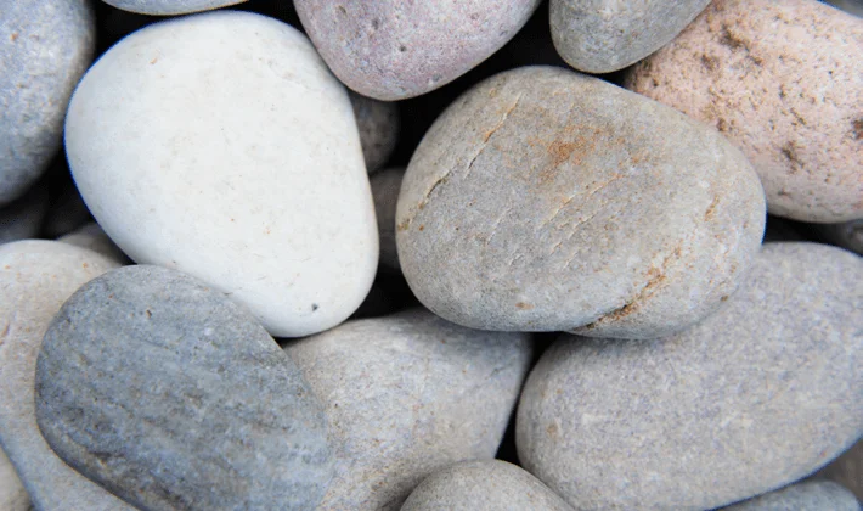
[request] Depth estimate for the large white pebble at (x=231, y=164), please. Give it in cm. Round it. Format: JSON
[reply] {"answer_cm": 12}
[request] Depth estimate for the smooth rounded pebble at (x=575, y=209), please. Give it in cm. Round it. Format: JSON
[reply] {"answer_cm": 12}
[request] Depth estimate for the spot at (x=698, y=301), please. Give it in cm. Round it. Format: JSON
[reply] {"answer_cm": 12}
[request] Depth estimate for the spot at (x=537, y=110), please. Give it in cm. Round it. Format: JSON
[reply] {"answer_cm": 13}
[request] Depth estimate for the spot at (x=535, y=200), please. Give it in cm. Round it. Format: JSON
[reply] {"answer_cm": 13}
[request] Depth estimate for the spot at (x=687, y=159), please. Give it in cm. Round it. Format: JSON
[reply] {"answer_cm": 12}
